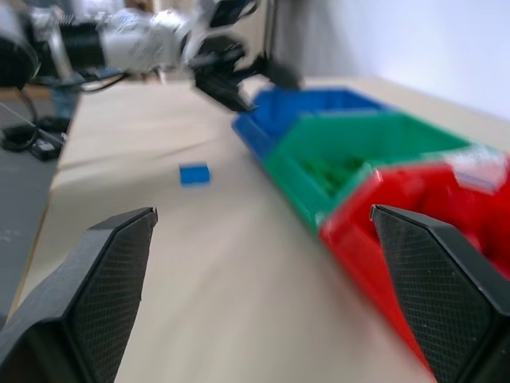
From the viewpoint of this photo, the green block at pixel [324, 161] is thirty-five centimetres away.
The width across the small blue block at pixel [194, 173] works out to three centimetres.
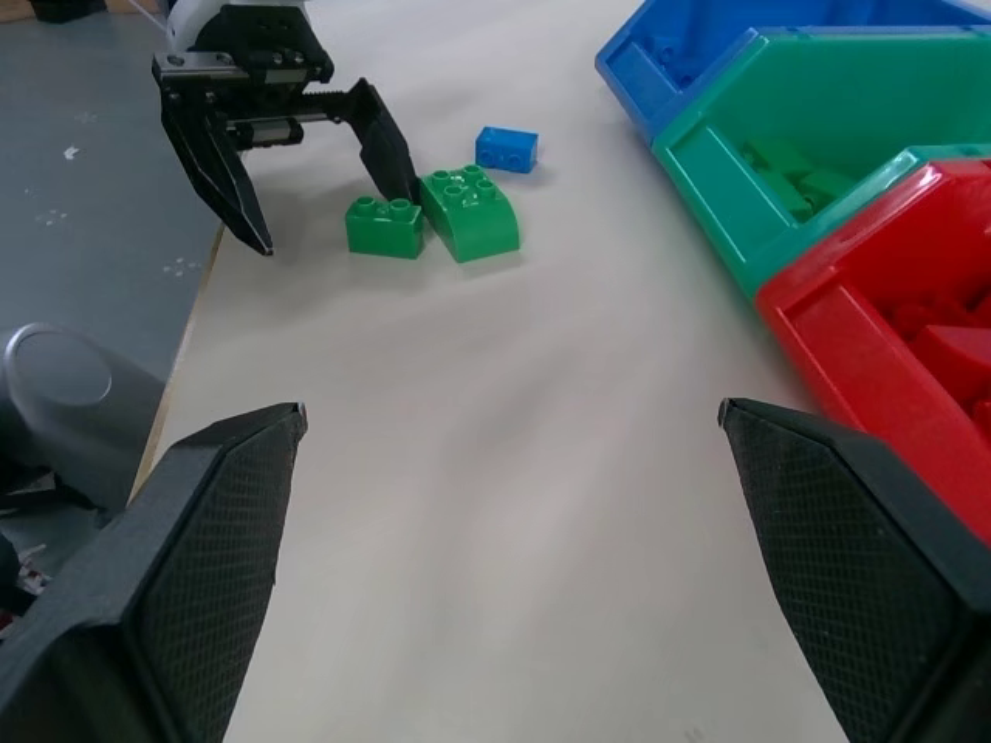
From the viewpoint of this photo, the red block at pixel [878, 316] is eighteen centimetres away.
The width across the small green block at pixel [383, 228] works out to two centimetres.
